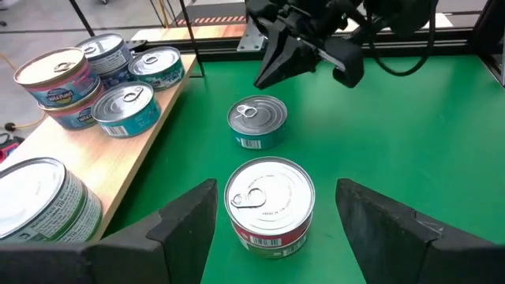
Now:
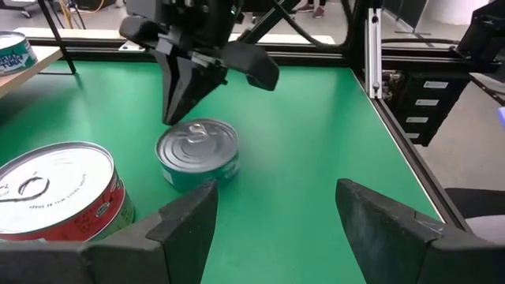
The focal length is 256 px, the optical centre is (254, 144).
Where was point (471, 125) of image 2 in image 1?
out of view
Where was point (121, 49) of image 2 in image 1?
[238, 49]
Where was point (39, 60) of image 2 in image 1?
[186, 70]
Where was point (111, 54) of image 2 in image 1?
[231, 54]
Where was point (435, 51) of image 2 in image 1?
out of view
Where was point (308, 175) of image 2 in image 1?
[454, 179]
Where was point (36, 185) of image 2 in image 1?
[258, 193]
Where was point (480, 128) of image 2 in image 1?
out of view
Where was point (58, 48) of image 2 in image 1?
[195, 55]
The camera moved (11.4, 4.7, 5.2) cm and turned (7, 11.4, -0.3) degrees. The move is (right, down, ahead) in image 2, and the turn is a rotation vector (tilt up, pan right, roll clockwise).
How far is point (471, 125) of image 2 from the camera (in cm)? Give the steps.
Same point in image 1: out of view, so can't triangulate
Depth by eye ≈ 165.4 cm
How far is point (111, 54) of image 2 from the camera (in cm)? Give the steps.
Same point in image 1: (231, 54)
Lens distortion: small
Without the rotation = (231, 54) rotated by (-7, -11.4, 0.3) degrees = (180, 85)
Shift in x = 180 − 111 = 69 px
Pixels from centre = 180 − 254 = -74 px
Depth = (focal length × move right − pixels from centre × move ahead) ÷ shift = (256 × 11.4 − (-74) × 5.2) ÷ 69 = (2918.4 − (-384.8)) ÷ 69 = 3303.2 ÷ 69 = 47.9 cm
